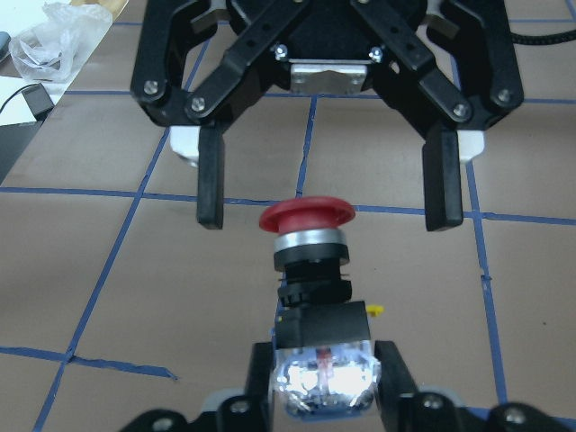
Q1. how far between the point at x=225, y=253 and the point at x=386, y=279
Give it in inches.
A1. ~8.2 inches

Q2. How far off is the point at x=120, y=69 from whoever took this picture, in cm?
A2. Its depth is about 80.9 centimeters.

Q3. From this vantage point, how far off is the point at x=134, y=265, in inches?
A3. I'd say 21.5 inches.

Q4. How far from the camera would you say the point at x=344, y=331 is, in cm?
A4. The point at x=344, y=331 sits about 14.0 centimeters away.

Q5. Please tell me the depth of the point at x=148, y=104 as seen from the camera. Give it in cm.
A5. The camera is 15.9 centimeters from the point at x=148, y=104.

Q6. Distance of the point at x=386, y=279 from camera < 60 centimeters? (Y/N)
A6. Y

